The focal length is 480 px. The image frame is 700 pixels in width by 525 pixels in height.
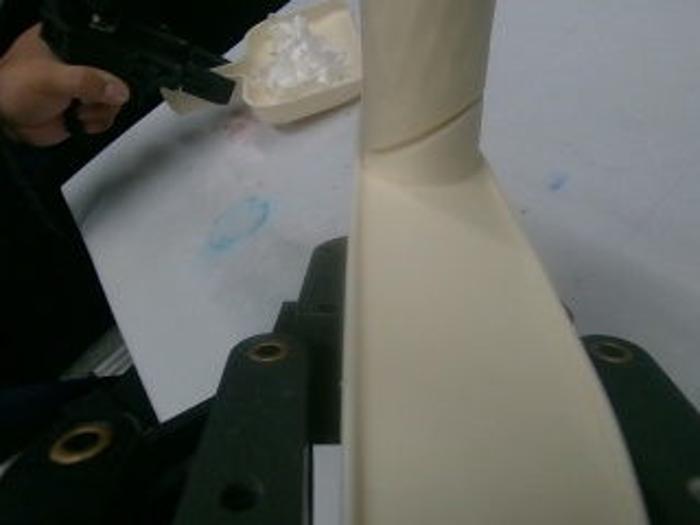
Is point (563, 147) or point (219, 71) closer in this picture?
point (563, 147)

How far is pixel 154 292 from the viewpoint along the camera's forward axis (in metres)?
0.33

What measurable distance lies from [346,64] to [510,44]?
4.85 inches

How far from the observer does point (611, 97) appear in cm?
25.0

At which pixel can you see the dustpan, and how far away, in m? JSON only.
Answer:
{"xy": [296, 55], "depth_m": 0.391}

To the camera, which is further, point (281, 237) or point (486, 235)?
point (281, 237)

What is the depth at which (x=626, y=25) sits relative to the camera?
0.918ft

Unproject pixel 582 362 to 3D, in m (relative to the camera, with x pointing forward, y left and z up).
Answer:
(0.068, -0.034, -0.015)

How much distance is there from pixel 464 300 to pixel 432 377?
0.02 meters

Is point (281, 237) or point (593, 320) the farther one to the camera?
point (281, 237)

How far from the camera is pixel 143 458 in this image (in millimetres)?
63

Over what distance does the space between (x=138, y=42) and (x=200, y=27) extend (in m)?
0.29

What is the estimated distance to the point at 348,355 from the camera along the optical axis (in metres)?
0.07

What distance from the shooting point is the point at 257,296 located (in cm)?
28.0

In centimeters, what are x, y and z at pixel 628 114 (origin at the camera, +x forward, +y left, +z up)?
(23.7, -14.4, 7.6)

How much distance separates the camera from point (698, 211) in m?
0.19

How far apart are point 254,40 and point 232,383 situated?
16.92 inches

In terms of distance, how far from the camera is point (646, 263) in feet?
0.61
